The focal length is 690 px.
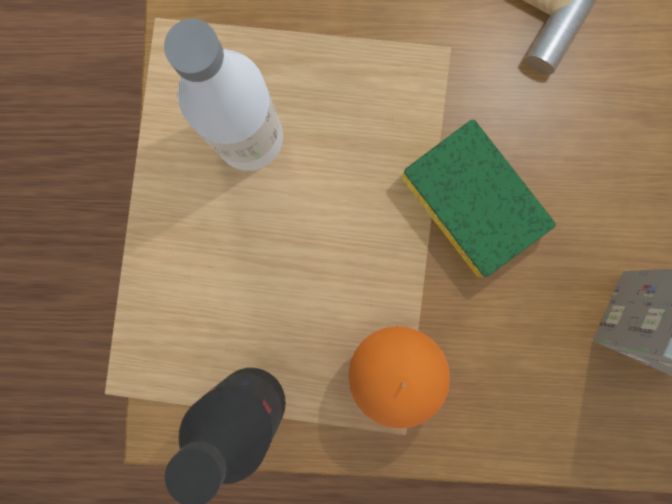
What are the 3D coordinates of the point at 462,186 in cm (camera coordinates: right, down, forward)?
(10.2, -5.3, 56.6)

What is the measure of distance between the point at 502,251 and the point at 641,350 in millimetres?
126

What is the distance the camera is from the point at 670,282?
1.637 feet

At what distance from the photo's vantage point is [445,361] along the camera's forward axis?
0.542 metres

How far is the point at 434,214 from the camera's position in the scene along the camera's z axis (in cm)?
57.3

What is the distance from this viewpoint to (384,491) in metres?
1.453

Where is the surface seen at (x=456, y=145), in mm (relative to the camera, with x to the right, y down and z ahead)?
(98, -87, 567)

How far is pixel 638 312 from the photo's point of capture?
20.77 inches

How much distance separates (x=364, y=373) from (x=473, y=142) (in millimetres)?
206

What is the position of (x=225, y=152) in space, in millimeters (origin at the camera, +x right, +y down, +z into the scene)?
(-84, -76, 520)

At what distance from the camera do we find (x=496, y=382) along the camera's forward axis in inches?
23.22

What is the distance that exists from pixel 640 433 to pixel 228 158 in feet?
1.340

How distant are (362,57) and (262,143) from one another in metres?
0.141

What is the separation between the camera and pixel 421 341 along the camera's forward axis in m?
0.534

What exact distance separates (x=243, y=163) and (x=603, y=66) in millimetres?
318

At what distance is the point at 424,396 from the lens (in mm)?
520

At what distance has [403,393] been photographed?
1.695ft
